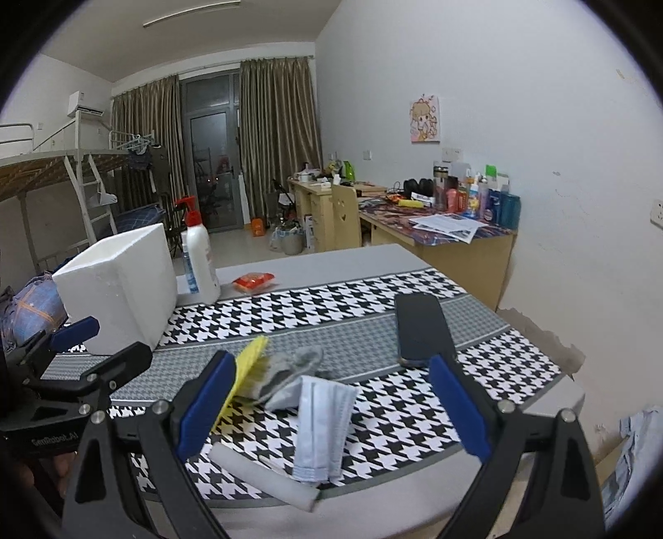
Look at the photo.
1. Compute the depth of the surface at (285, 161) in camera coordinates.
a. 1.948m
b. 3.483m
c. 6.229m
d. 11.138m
b
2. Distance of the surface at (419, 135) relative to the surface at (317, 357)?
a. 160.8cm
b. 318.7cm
a
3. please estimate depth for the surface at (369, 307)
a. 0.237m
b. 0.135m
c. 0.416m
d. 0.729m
c
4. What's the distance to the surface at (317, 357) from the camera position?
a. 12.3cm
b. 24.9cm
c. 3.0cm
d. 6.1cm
b
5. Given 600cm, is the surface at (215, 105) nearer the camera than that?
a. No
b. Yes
b
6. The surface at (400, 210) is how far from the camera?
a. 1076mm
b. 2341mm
a
